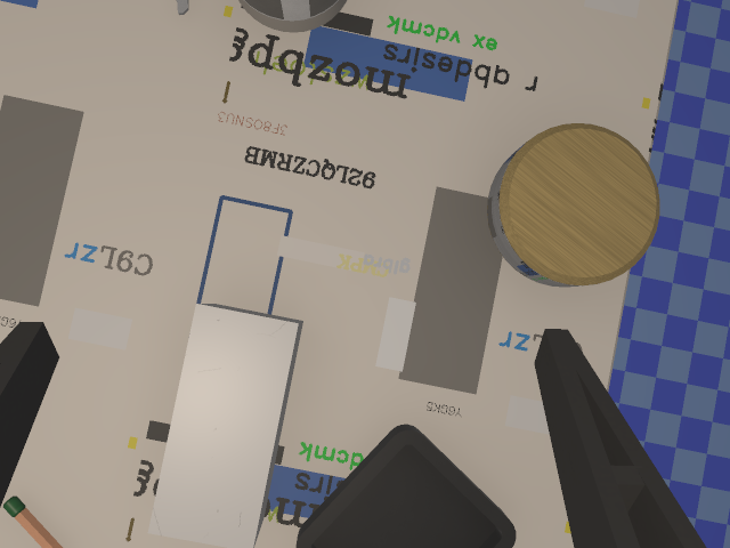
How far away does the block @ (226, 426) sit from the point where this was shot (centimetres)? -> About 30.1 centimetres.
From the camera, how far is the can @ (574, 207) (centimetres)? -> About 32.7 centimetres.
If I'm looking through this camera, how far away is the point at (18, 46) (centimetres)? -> About 35.3 centimetres.
